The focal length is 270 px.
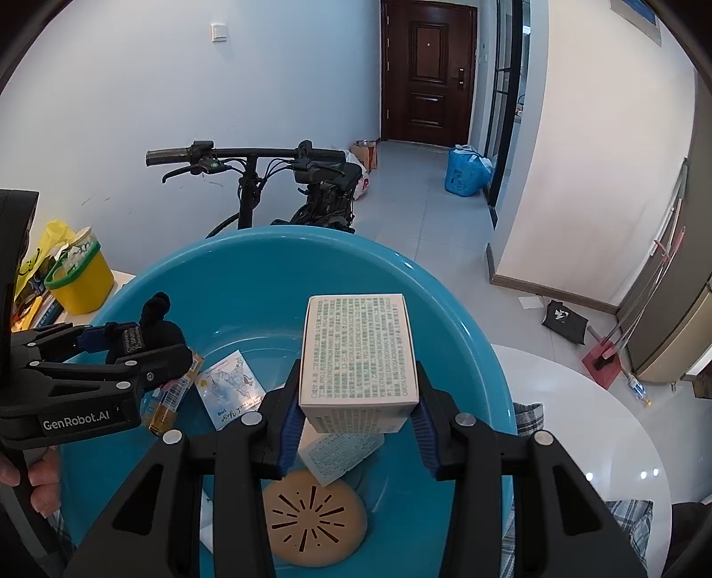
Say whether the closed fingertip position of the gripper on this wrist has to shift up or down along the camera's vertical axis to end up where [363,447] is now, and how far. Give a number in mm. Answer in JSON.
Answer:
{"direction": "down", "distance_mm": 65}

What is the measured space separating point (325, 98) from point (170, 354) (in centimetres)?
209.3

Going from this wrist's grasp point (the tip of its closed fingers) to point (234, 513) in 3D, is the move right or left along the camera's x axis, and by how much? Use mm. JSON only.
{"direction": "left", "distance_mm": 27}

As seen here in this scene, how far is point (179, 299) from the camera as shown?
0.758 ft

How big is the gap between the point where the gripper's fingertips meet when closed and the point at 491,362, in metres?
0.081

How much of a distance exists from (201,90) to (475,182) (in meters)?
2.091

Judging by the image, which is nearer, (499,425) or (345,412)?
(345,412)

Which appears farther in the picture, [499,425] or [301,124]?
[301,124]

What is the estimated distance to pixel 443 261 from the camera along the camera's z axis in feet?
4.975

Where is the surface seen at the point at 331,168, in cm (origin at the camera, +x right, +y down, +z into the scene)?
(-5.5, -31.2, 61.3)

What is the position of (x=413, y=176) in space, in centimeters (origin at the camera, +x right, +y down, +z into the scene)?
(56.0, -115.1, 240.0)

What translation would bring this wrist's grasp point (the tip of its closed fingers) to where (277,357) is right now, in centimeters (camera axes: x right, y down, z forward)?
(-7.3, 2.0, 11.6)

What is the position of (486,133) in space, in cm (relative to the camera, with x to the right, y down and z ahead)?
(125.1, -155.5, 203.3)

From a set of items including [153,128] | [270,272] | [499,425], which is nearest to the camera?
[499,425]

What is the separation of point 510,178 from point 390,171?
60.27 inches

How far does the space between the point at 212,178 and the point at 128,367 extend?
1075mm

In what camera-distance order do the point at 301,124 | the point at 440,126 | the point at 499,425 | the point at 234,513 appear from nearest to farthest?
the point at 234,513
the point at 499,425
the point at 301,124
the point at 440,126

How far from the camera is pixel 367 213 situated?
1.894 metres

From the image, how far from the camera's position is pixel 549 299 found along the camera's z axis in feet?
4.197

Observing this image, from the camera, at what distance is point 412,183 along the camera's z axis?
2.286 m

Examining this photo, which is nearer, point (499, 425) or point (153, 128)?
point (499, 425)

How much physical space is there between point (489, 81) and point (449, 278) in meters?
2.220

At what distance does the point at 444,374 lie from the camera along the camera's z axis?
16.3 centimetres

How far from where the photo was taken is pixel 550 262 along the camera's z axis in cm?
116.3

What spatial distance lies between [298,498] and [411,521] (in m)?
0.081

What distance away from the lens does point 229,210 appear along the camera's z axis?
1081mm

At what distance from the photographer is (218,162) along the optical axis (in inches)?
18.11
